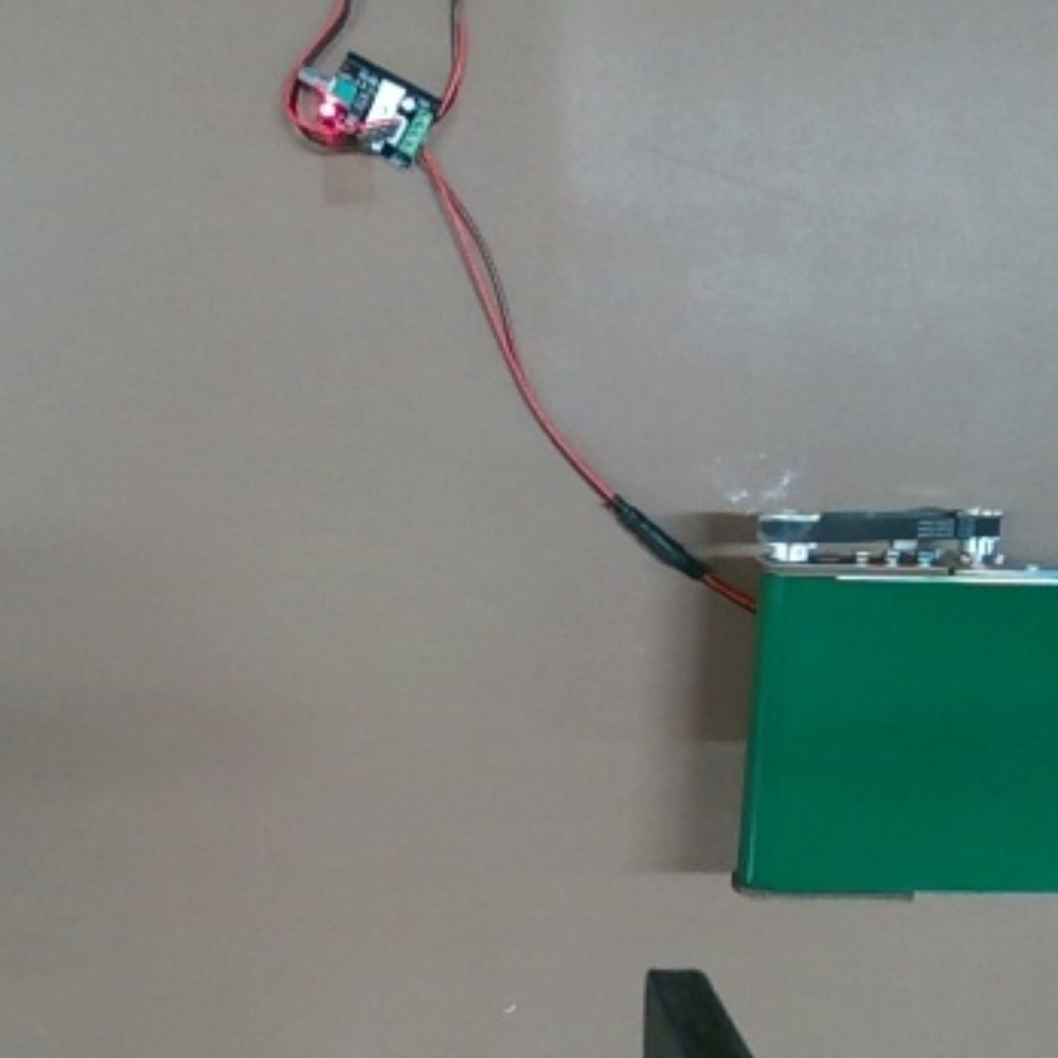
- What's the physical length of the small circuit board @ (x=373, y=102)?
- 5.0 cm
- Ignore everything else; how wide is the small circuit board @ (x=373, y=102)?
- 3.3 cm
